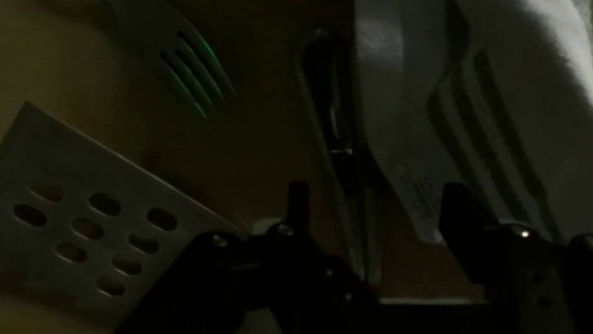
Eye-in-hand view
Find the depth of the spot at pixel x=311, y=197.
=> 20 cm.
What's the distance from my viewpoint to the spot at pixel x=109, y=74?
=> 19 cm.
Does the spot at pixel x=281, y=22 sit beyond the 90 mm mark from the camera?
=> Yes.
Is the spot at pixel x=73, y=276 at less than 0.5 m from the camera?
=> Yes.
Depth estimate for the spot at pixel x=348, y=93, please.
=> 19 cm.
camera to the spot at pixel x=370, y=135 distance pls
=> 16 cm.
